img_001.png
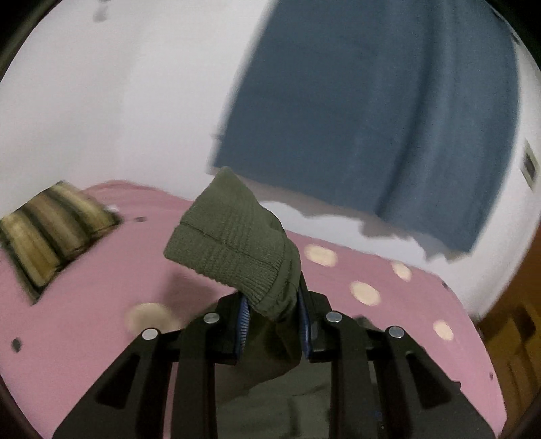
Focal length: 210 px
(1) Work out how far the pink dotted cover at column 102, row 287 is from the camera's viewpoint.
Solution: Maybe 13.0 in.
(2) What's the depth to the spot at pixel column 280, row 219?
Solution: Its depth is about 36.7 in.
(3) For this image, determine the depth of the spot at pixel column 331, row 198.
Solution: That's 30.9 in.
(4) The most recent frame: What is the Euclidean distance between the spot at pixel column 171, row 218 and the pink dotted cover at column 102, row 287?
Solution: 13.3 in
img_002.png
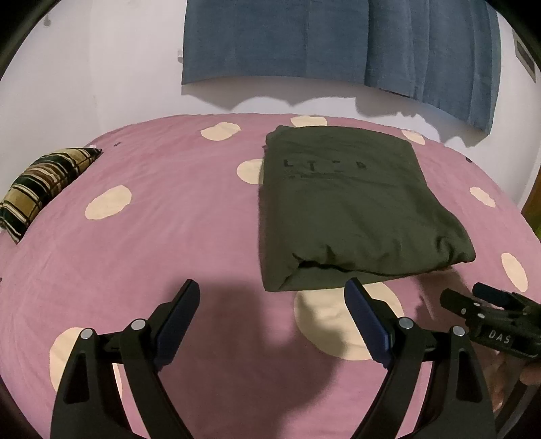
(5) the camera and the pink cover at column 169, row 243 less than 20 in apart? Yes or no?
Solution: Yes.
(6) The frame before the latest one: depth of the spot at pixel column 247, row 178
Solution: That's 34.0 in.
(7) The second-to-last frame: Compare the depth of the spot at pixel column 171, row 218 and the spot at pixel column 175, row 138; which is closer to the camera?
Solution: It looks like the spot at pixel column 171, row 218 is nearer.
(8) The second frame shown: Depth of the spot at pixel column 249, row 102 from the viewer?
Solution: Its depth is about 27.3 in.
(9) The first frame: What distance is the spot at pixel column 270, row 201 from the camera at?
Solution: It's about 35.5 in away.
